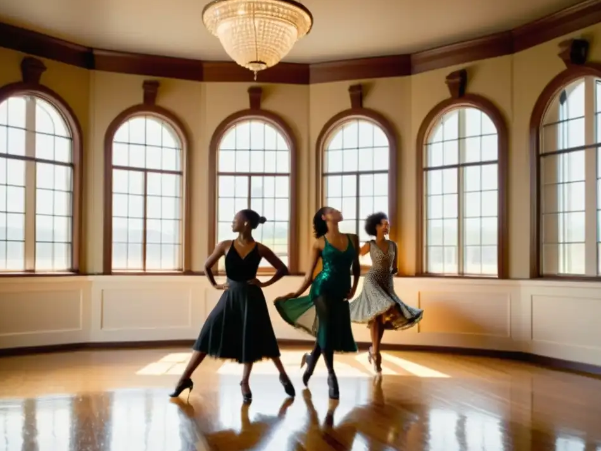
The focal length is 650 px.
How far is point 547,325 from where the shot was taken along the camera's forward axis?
7083 mm

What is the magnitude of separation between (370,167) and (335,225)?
10.9ft

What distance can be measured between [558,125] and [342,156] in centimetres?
271

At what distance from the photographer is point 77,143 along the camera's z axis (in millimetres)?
8046

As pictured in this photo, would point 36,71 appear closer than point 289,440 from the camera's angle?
No

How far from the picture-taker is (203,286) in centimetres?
846

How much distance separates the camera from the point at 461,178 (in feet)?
26.4

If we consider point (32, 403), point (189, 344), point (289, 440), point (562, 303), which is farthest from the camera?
point (189, 344)

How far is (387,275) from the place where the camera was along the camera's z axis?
262 inches

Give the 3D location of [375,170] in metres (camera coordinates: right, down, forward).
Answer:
(0.99, -0.72, 8.52)

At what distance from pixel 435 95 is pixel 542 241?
2228 millimetres

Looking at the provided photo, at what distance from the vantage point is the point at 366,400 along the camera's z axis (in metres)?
5.21

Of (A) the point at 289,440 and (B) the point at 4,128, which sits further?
(B) the point at 4,128

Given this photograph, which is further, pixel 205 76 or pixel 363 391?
pixel 205 76

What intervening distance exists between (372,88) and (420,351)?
341 cm

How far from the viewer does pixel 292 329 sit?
27.9ft

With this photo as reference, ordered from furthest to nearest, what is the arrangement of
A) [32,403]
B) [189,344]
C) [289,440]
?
[189,344] → [32,403] → [289,440]

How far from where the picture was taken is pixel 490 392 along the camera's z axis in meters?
5.57

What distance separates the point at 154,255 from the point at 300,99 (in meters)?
2.84

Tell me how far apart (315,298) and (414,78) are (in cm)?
410

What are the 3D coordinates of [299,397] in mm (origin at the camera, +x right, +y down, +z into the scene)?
(-5, 1387, 5256)

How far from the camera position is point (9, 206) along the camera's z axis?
7543 mm

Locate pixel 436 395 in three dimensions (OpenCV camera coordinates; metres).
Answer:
(1.12, 1.41, 5.42)
